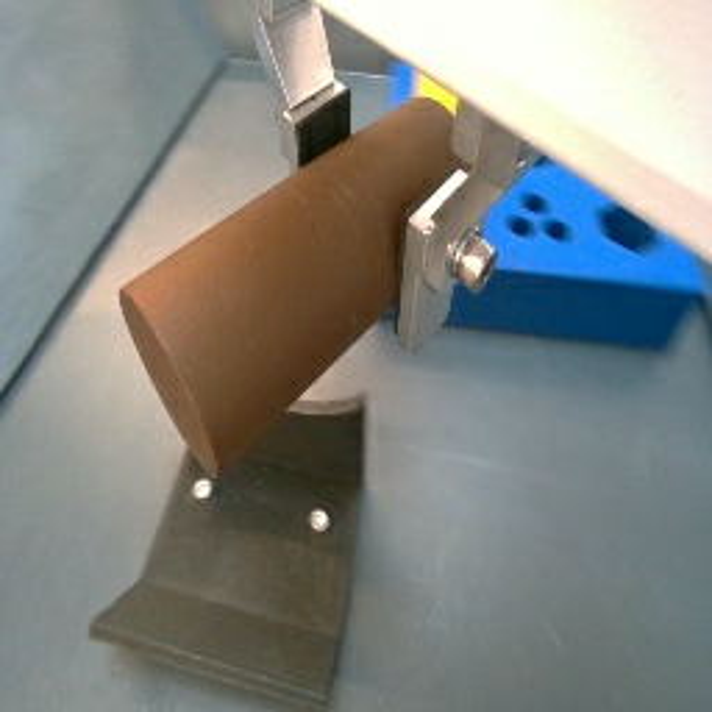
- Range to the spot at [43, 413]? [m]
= 0.313
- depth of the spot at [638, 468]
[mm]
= 285
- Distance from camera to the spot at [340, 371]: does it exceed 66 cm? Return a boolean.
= False
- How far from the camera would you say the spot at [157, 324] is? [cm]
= 8.9
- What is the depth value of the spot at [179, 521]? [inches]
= 10.5
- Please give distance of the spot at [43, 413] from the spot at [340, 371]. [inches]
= 8.6
